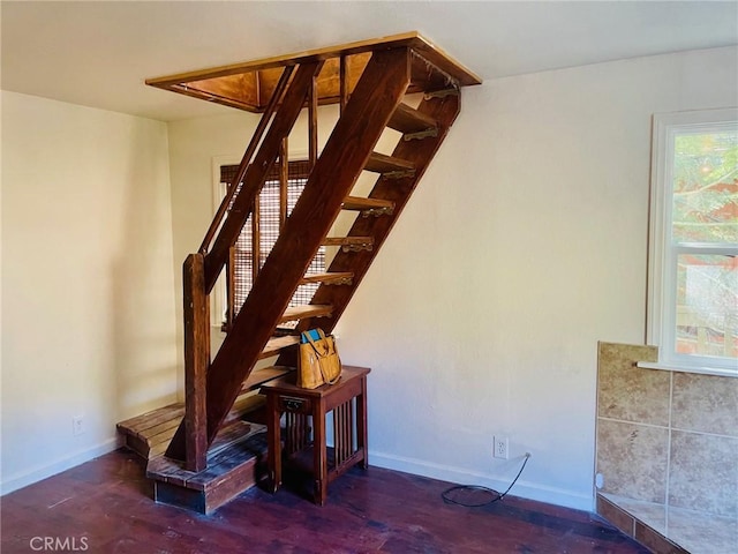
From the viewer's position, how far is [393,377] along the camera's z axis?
11.3ft

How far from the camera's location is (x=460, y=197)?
10.4ft

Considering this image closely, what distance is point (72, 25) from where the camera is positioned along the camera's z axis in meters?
2.23

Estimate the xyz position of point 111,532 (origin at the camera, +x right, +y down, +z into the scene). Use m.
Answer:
(-1.30, 1.29, 2.78)

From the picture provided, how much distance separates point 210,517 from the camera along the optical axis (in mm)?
2885

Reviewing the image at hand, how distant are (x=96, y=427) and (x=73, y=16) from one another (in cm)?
267

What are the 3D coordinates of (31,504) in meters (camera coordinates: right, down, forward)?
(-1.86, 1.26, 3.05)

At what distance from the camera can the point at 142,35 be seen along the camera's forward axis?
92.4 inches

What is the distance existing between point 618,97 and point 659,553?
2158 millimetres

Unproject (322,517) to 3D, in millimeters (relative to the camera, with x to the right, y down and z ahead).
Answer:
(-244, 1258, 2893)

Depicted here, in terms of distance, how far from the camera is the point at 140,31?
231 centimetres

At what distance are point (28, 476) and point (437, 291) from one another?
267 cm

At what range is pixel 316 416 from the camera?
2.97 m

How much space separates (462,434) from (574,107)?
191cm

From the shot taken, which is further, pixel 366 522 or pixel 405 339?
pixel 405 339

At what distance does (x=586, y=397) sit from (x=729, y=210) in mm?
1140

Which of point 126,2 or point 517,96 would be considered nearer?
point 126,2

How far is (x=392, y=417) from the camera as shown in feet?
11.4

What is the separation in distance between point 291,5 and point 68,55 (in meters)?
1.25

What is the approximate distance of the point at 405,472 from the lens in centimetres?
342

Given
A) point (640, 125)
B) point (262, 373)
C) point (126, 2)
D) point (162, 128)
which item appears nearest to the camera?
point (126, 2)

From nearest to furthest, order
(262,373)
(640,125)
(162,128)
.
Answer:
(640,125) → (262,373) → (162,128)

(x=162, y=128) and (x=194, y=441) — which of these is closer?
(x=194, y=441)
